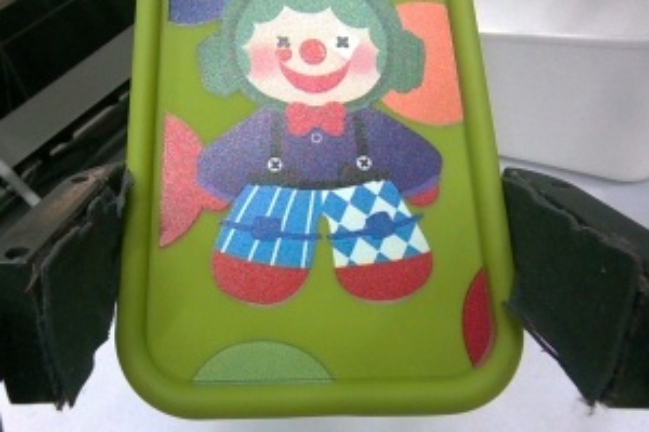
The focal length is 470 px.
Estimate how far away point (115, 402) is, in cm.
27.7
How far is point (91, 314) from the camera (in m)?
0.073
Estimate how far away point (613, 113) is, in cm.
22.2
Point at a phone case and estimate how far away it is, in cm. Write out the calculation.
Pixel: (316, 268)
Edges: (128, 167), (498, 167)
Apparent span = 498 - 128 = 370 px
True span ≈ 6.8 cm
Distance = focal length × true span / apparent span = 470 × 6.8 / 370 = 8.6 cm
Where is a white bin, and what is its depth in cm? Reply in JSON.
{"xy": [600, 11], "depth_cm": 27.4}
